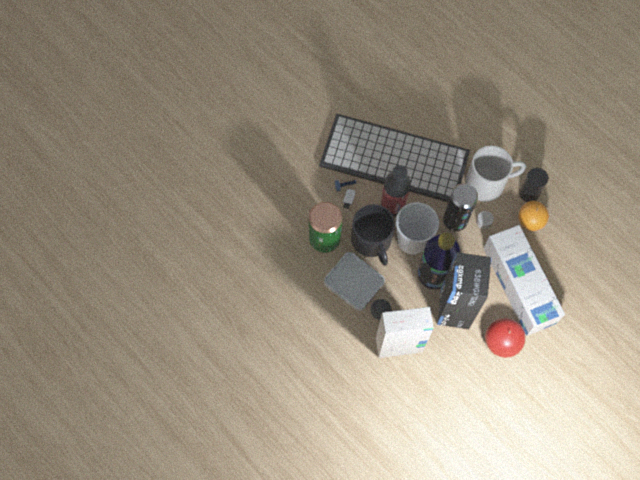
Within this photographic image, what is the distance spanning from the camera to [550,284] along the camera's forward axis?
1898mm

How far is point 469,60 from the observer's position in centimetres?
209.4

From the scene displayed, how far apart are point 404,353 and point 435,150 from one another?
0.452 metres

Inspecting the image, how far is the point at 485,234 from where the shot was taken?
194.3 cm

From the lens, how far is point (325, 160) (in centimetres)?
198.3

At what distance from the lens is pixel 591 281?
190.8 cm

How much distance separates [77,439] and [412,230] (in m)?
0.787

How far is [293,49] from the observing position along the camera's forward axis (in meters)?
2.101

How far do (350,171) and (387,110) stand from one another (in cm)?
17.7

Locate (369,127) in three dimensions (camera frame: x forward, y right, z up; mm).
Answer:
(2012, 107, 243)

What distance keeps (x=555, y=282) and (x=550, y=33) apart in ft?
1.967

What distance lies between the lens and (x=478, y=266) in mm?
1687

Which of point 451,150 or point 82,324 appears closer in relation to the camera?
point 82,324

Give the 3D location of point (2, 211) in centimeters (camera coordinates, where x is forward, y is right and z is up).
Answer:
(195.2, -66.6, 6.0)

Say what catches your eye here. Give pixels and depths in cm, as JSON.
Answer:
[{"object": "mug", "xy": [491, 169], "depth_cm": 199.3}, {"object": "ball", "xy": [380, 308], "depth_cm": 183.9}]

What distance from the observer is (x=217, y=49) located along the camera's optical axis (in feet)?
6.886

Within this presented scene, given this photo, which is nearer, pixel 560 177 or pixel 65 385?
pixel 65 385
